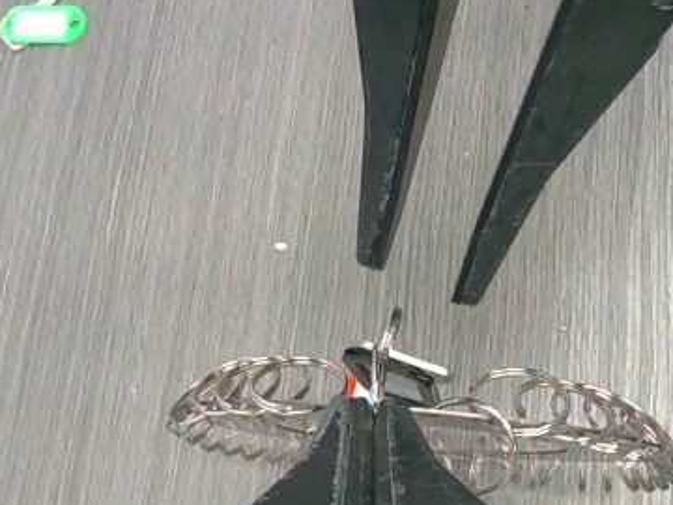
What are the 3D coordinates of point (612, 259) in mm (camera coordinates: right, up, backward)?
(118, -3, -309)

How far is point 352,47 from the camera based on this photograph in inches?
14.72

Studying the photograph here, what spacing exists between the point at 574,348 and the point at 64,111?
0.939 feet

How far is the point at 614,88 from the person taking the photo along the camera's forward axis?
0.123 m

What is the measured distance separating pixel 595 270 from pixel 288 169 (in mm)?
150

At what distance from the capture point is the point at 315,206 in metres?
0.350

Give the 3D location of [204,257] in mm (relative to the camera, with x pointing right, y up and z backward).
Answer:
(-62, -3, -355)

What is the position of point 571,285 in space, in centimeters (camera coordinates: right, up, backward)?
(10.1, -1.4, -30.9)

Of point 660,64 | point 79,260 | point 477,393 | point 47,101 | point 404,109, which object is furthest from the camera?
point 47,101

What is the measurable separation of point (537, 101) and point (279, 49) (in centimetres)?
27.3

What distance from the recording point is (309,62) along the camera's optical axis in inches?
14.84

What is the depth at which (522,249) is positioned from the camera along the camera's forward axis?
1.049 ft

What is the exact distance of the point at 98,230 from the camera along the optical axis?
0.374 meters

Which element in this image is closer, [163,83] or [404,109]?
[404,109]

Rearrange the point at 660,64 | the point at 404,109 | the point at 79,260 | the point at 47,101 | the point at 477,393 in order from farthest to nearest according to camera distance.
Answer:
1. the point at 47,101
2. the point at 79,260
3. the point at 660,64
4. the point at 477,393
5. the point at 404,109

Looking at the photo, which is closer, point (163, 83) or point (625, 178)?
point (625, 178)

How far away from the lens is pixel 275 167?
362 mm

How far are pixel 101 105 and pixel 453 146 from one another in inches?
7.32

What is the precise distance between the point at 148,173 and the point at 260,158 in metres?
0.058

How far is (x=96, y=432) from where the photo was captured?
339mm

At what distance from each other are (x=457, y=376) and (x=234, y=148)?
15.7 centimetres

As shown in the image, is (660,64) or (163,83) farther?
(163,83)

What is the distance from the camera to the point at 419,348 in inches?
12.42
